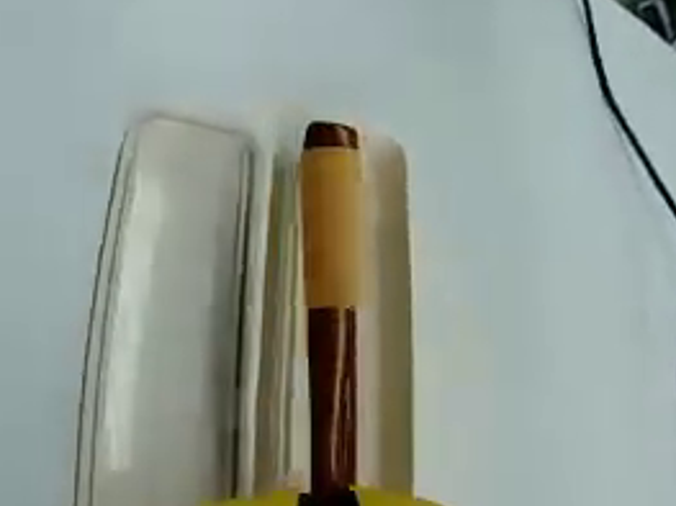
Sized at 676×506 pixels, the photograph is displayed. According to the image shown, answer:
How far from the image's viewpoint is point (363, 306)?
216 millimetres

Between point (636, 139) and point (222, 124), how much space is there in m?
0.353

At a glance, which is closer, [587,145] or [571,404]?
[571,404]

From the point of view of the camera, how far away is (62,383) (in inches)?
6.34

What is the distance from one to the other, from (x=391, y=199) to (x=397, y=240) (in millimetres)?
19

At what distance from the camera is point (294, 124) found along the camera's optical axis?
247 millimetres

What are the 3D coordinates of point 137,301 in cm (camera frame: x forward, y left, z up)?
(18.3, 7.1, -1.7)

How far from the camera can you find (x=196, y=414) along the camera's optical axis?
179mm

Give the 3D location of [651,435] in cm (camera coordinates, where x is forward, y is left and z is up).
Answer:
(30.7, -21.1, -12.2)

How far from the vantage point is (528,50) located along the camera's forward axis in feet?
1.268

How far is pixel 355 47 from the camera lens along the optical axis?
0.287 meters

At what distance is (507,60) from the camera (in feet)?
1.195

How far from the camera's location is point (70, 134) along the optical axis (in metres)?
0.191

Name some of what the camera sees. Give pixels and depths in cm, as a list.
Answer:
- wooden-handled utensil (332, 294): 13.5 cm

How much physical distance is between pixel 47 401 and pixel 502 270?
0.225 metres

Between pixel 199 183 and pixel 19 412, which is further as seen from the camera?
pixel 199 183

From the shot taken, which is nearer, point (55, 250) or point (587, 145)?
point (55, 250)

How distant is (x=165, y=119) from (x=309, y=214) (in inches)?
4.13
